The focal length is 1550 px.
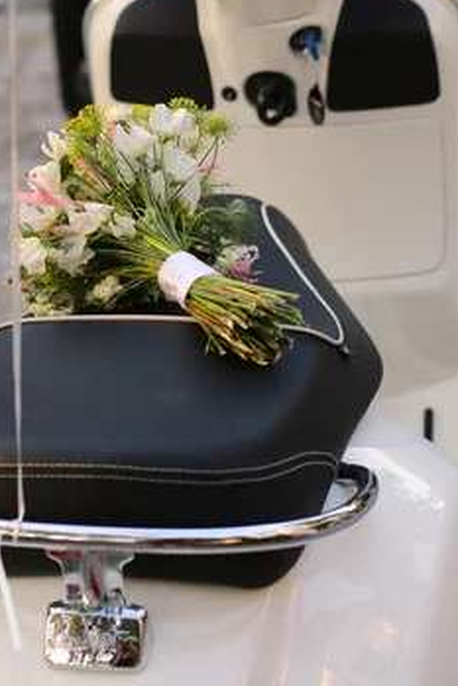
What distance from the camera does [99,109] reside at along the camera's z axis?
1756mm

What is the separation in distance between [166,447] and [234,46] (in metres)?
1.12

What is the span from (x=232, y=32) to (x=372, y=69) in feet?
0.81

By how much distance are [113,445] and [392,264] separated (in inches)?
48.4

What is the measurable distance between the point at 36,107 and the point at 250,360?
3.79 m

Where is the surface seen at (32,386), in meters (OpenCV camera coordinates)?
(-0.19, 0.04, 1.51)

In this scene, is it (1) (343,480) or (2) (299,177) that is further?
(2) (299,177)

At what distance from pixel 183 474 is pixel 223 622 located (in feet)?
0.51

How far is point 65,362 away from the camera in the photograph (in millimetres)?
1539

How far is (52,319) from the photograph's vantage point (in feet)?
5.35

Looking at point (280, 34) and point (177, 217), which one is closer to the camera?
point (177, 217)

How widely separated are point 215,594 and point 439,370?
124 centimetres

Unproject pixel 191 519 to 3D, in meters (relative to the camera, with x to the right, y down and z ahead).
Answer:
(-0.03, 0.16, 1.41)

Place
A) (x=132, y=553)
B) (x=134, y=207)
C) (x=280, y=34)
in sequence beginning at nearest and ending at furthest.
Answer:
1. (x=132, y=553)
2. (x=134, y=207)
3. (x=280, y=34)

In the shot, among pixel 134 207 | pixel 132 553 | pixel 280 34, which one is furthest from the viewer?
pixel 280 34

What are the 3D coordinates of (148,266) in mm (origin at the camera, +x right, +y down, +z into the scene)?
(-85, -81, 1632)

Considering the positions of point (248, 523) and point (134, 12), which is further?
point (134, 12)

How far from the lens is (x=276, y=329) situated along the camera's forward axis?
1.54 m

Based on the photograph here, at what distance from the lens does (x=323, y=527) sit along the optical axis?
140 centimetres

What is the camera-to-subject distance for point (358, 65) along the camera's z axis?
2.45 meters

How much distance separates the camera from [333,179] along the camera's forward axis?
252 centimetres

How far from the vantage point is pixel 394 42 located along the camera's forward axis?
8.01 feet

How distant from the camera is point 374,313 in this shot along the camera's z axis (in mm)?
2580
